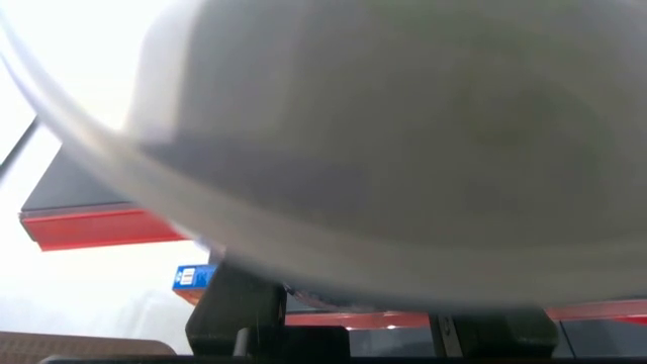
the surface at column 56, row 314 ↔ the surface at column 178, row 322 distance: 0.44 meters
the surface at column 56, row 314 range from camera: 1.17 meters
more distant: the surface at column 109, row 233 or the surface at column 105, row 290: The surface at column 105, row 290
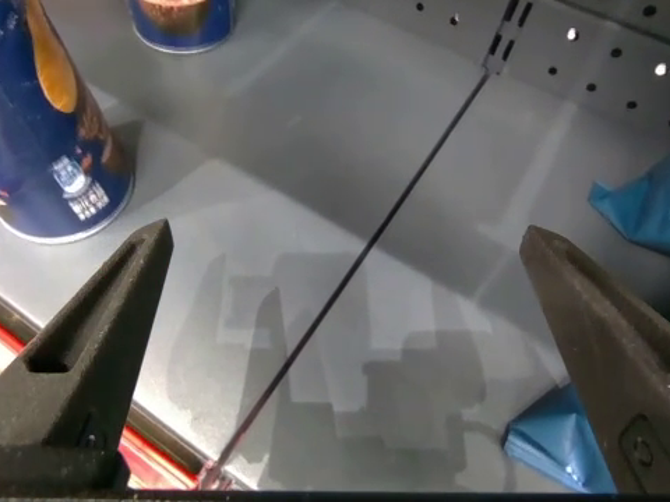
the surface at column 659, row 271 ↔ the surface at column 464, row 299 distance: 0.11 meters
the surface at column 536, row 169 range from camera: 0.29 meters
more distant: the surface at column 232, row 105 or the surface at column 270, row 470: The surface at column 232, row 105
